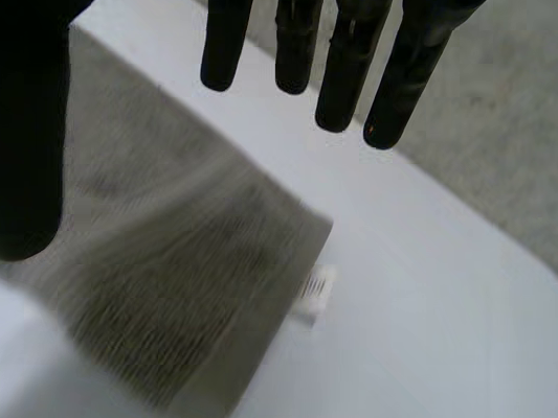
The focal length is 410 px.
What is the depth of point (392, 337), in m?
0.37
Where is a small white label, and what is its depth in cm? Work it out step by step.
Pixel: (314, 295)
Endpoints: (303, 285), (329, 298)
Size in the image = √((329 - 303)² + (298 - 285)²) = 29 px
Physical size ≈ 2.7 cm
Distance from the camera = focal length · physical size / size in the image = 410 · 2.7 / 29 = 38.2 cm
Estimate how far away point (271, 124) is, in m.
0.49
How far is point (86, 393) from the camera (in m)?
0.25
